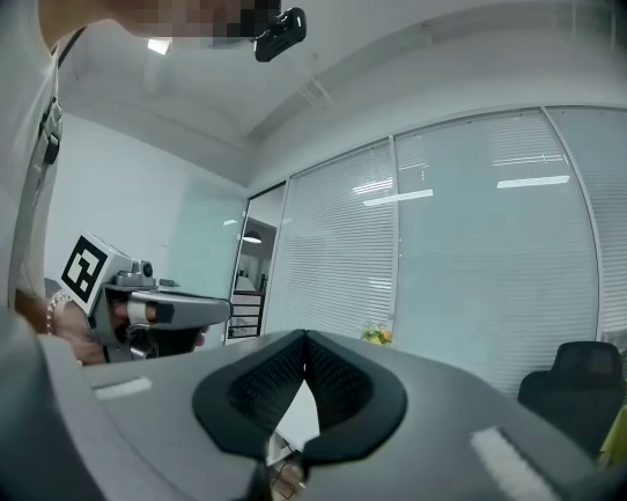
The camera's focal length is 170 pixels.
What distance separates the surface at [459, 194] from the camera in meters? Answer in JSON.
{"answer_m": 0.74}
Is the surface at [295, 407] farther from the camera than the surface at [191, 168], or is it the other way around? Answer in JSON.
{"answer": "surface at [191, 168]"}
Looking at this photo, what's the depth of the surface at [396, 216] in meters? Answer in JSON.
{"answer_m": 0.96}
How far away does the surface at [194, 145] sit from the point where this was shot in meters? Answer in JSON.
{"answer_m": 1.92}
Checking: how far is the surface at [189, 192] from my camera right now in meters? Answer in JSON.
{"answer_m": 1.85}
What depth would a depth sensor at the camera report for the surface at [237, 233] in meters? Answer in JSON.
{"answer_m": 2.27}
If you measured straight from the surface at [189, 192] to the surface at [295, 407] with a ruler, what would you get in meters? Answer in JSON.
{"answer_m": 2.40}
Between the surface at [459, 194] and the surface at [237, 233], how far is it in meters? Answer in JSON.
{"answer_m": 2.37}
